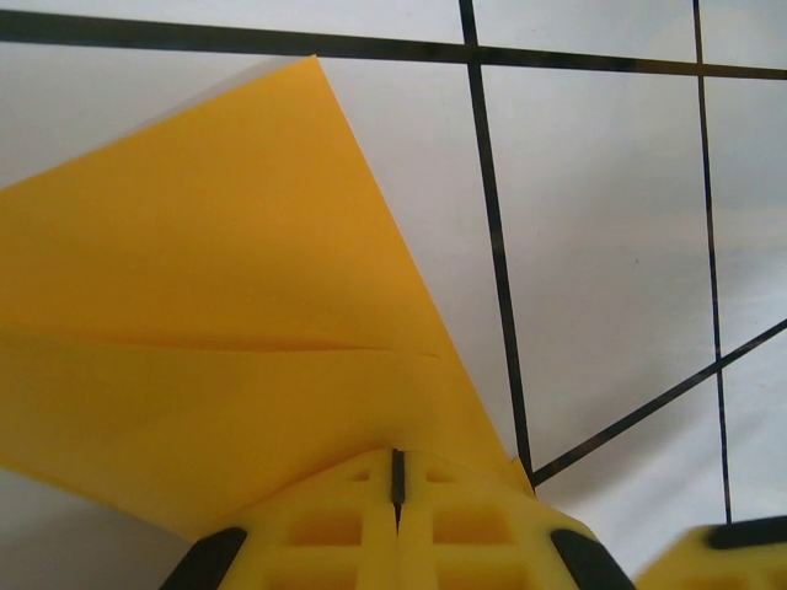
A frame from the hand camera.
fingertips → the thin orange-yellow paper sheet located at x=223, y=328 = 0.044 metres.
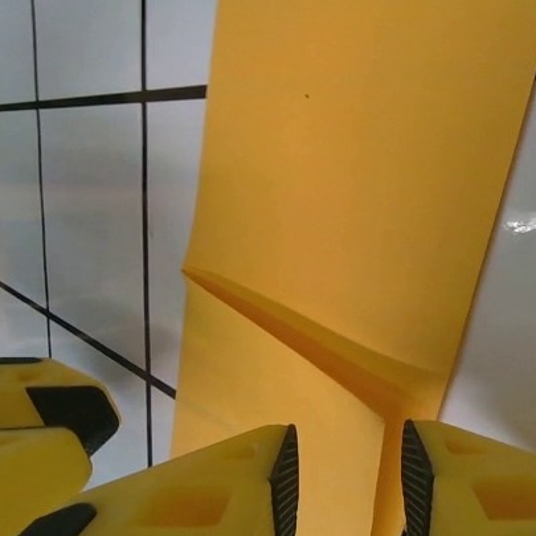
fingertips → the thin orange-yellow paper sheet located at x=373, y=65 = 0.077 metres.
